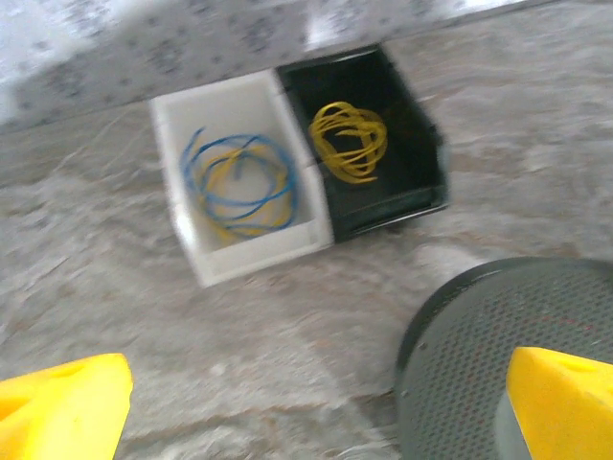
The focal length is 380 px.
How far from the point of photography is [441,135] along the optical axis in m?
0.34

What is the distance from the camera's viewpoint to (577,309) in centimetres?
24.2

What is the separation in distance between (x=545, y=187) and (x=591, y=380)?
15.54 inches

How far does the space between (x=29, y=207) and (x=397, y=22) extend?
20.10 inches

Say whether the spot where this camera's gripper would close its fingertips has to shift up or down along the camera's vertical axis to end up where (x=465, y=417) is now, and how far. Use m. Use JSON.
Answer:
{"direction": "down", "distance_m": 0.081}

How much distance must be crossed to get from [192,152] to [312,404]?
27.2cm

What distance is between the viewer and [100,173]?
1.358ft

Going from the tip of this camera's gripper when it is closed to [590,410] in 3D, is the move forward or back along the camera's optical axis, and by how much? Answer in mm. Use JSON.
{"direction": "back", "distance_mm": 26}

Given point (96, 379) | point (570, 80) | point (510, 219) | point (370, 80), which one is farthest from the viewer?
point (570, 80)

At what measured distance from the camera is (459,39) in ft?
1.68

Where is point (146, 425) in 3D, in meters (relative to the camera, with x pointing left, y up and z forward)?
(0.134, -0.158, 0.302)

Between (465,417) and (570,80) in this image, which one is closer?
(465,417)

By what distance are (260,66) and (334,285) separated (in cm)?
32.4

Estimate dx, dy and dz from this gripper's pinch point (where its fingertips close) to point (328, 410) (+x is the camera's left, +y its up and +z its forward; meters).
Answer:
(-0.013, -0.113, 0.214)

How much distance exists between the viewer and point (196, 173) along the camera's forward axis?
380 millimetres

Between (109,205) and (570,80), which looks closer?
(109,205)

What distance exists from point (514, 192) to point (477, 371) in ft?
0.78

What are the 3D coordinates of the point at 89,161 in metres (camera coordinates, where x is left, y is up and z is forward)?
(0.251, 0.078, 0.422)

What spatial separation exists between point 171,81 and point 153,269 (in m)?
0.26

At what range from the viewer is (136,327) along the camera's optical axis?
13.30 inches

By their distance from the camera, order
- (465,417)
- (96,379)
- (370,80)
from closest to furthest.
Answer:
(96,379), (465,417), (370,80)

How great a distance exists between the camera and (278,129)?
1.268 feet

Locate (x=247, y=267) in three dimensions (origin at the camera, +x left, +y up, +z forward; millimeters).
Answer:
(56, -33, 331)

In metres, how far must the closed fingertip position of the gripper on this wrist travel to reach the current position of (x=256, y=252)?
0.24

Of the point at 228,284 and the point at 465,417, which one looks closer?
the point at 465,417

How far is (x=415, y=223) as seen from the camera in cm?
38.5

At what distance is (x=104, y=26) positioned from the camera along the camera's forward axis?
397 millimetres
